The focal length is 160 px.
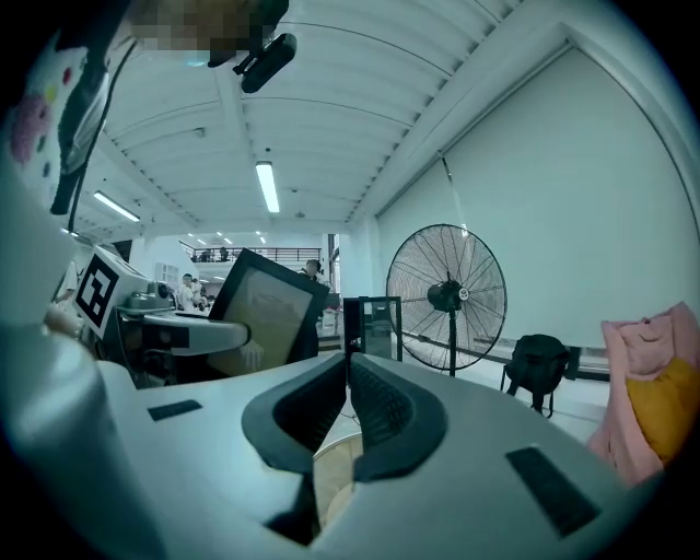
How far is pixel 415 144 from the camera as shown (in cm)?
153.2

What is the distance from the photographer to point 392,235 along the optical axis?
2.628 metres

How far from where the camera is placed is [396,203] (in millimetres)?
2470

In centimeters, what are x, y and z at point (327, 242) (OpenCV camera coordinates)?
(-62.7, -91.5, 433.0)

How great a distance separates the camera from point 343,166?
7.129 ft

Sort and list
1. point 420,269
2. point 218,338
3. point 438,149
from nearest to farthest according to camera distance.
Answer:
point 218,338 → point 420,269 → point 438,149

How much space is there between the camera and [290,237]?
4170mm

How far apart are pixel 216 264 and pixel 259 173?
3398mm

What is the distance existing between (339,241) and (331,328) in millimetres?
2180

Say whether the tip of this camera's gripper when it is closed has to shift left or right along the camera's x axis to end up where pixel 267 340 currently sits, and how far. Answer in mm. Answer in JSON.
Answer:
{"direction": "left", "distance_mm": 82}

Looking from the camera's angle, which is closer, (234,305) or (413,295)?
(234,305)

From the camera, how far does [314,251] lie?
429.0 cm

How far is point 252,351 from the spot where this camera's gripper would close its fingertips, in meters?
0.109

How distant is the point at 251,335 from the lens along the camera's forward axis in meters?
0.152

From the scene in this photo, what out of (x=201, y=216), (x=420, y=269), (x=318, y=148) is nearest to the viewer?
(x=420, y=269)

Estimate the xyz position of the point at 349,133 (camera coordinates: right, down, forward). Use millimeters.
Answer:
(-20, -1684, 1597)

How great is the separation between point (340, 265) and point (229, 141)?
3.391 m

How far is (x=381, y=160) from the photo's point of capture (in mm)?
2057

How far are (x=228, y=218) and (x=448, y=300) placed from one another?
13.857 ft

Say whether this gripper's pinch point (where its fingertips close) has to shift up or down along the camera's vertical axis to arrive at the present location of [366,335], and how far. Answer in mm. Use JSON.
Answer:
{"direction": "down", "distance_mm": 493}

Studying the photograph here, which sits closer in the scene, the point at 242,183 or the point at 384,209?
the point at 242,183

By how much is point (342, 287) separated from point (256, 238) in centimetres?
262.5

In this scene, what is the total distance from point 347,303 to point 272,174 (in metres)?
1.813

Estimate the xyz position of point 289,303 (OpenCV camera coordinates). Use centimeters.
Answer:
(-6.8, 3.0, 17.4)

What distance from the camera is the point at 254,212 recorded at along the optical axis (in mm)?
3083

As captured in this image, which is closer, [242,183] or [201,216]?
[242,183]

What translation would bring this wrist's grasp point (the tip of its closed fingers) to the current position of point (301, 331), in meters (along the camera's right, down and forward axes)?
(-0.048, 0.008, 0.066)
